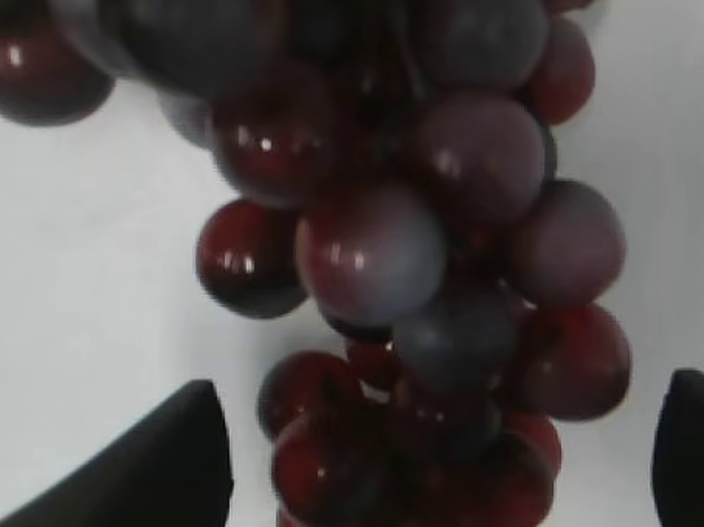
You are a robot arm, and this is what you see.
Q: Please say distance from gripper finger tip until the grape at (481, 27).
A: Roughly 63 millimetres
